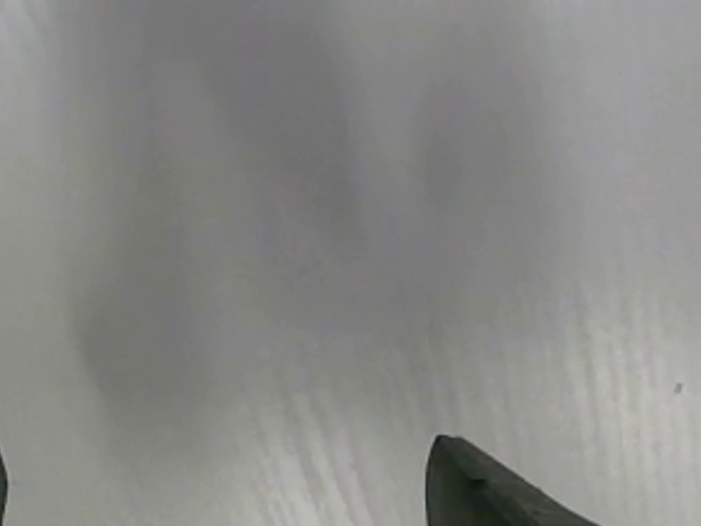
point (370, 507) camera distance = 7.8 in.
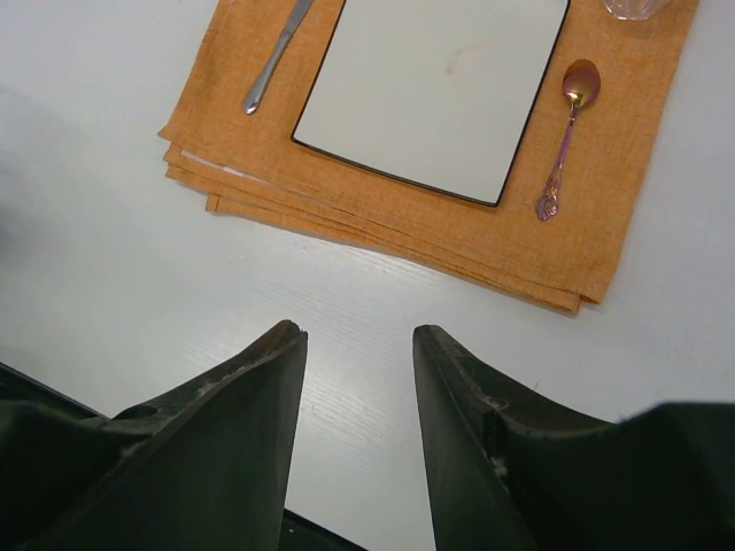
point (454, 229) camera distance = 17.3 in.
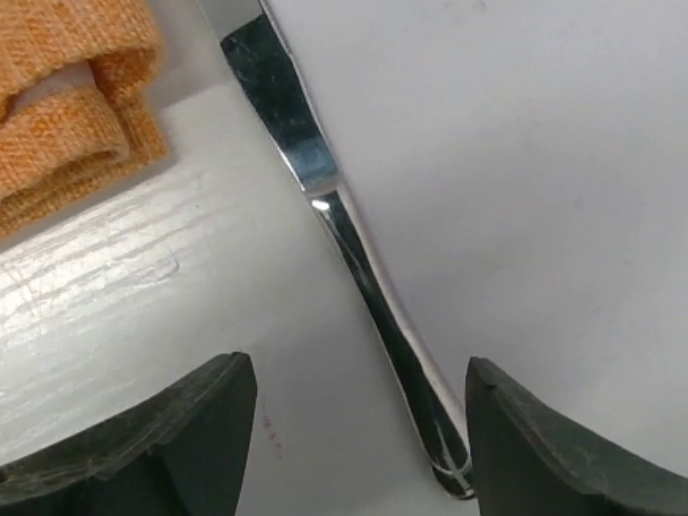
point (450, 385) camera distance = 6.8 in.
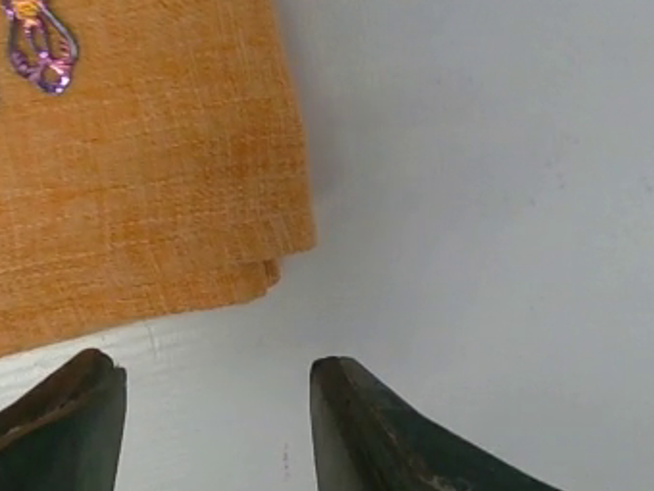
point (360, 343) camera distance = 11.1 in.
